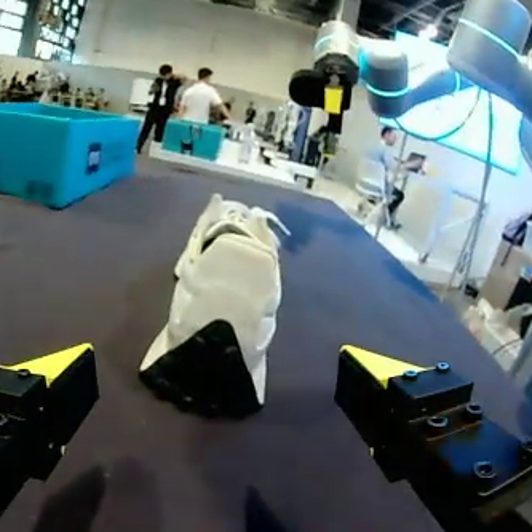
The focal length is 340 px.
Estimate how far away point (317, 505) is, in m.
0.142
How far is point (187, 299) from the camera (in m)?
0.202
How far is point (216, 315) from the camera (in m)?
0.190
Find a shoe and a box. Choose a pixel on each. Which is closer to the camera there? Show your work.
Shoe: at (206, 363), depth ~ 18.8 cm
Box: at (198, 139), depth ~ 166.5 cm
Compare the depths: 18.8 < 166.5
Answer: shoe
